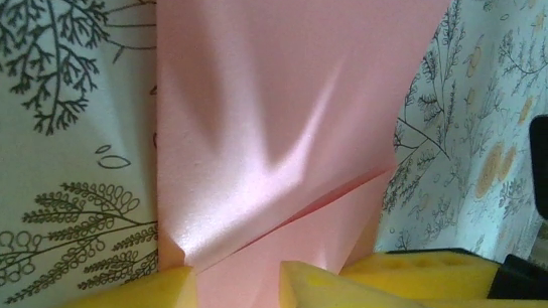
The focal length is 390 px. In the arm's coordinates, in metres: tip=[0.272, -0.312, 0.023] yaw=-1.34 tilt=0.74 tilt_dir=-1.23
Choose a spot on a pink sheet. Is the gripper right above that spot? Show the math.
Pink sheet: at (302, 6)
Where the gripper would land: (217, 267)
Error right in the image ~ 0.025 m
Error up in the image ~ 0.062 m
Image right, in the arm's axes = (cos(yaw), sin(yaw)) = (cos(-1.34), sin(-1.34)) = (0.229, -0.973)
Image up, in the arm's axes = (-sin(yaw), cos(yaw)) = (0.973, 0.229)
Move = error right * image right + error up * image up = 0.025 * (0.229, -0.973) + 0.062 * (0.973, 0.229) = (0.066, -0.010) m
Target = tip + move = (0.272, -0.312) + (0.066, -0.010) = (0.338, -0.322) m
Length of the move = sqrt(0.066**2 + (-0.010)**2) = 0.067 m
Lined up (within 0.02 m)? 0.067 >= 0.02, so no
